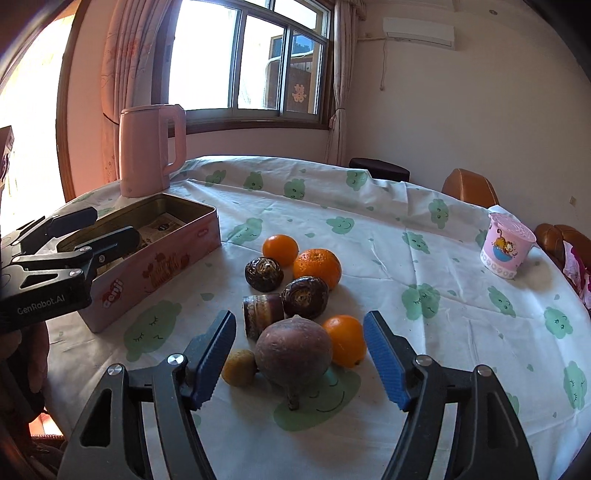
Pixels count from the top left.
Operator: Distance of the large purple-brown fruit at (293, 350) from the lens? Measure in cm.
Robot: Around 11.5 cm
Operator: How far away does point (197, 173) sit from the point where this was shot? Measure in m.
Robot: Around 0.478 m
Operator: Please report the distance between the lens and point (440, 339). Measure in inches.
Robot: Around 6.7 in
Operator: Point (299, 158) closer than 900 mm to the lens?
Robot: No
